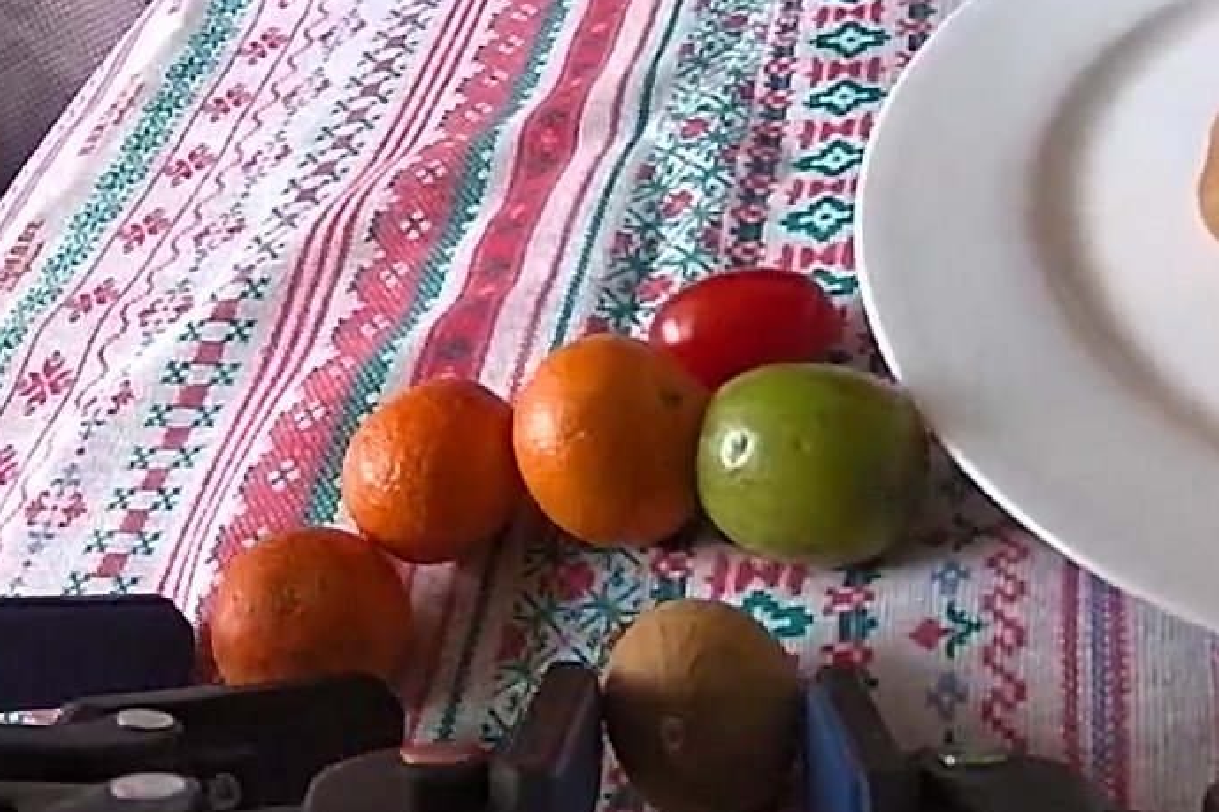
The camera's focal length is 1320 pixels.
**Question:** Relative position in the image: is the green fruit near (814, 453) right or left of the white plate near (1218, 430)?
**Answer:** left

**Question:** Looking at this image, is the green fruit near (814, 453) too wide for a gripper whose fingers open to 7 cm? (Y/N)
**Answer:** N

